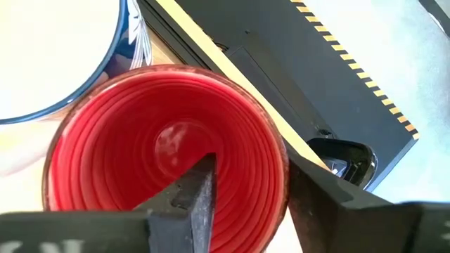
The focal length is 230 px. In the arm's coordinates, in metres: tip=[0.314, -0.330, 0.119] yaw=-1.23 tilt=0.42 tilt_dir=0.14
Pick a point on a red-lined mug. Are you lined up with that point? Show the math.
Red-lined mug: pixel (164, 135)
Where the gripper would land: (247, 165)
Offset right in the picture ≈ -0.044 m
Offset up in the picture ≈ 0.013 m
Picture right, in the arm's axes = (cos(yaw), sin(yaw)) = (cos(-1.23), sin(-1.23)) = (0.334, -0.942)
Picture up, in the arm's axes = (-sin(yaw), cos(yaw)) = (0.942, 0.334)
Move = offset right × picture right + offset up × picture up = -0.044 × (0.334, -0.942) + 0.013 × (0.942, 0.334) = (-0.002, 0.046) m
New position = tip + move = (0.314, -0.330) + (-0.002, 0.046) = (0.312, -0.284) m
Distance to move = √((-0.002)² + 0.046²) = 0.046 m
Lined up (within 0.02 m)? 0.046 ≥ 0.02, so no
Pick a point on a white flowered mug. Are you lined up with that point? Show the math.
White flowered mug: pixel (75, 42)
Where the gripper would land: (247, 165)
Offset right in the picture ≈ -0.062 m
Offset up in the picture ≈ 0.043 m
Picture right, in the arm's axes = (cos(yaw), sin(yaw)) = (cos(-1.23), sin(-1.23)) = (0.334, -0.942)
Picture up, in the arm's axes = (-sin(yaw), cos(yaw)) = (0.942, 0.334)
Move = offset right × picture right + offset up × picture up = -0.062 × (0.334, -0.942) + 0.043 × (0.942, 0.334) = (0.020, 0.073) m
New position = tip + move = (0.314, -0.330) + (0.020, 0.073) = (0.334, -0.257) m
Distance to move = √(0.020² + 0.073²) = 0.076 m
Lined up (within 0.02 m)? 0.076 ≥ 0.02, so no
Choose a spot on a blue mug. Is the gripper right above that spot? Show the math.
Blue mug: pixel (127, 56)
Where the gripper would land: (247, 165)
Offset right in the picture ≈ -0.049 m
Offset up in the picture ≈ 0.043 m
Picture right, in the arm's axes = (cos(yaw), sin(yaw)) = (cos(-1.23), sin(-1.23)) = (0.334, -0.942)
Picture up, in the arm's axes = (-sin(yaw), cos(yaw)) = (0.942, 0.334)
Move = offset right × picture right + offset up × picture up = -0.049 × (0.334, -0.942) + 0.043 × (0.942, 0.334) = (0.024, 0.061) m
New position = tip + move = (0.314, -0.330) + (0.024, 0.061) = (0.338, -0.269) m
Distance to move = √(0.024² + 0.061²) = 0.066 m
Lined up (within 0.02 m)? 0.066 ≥ 0.02, so no
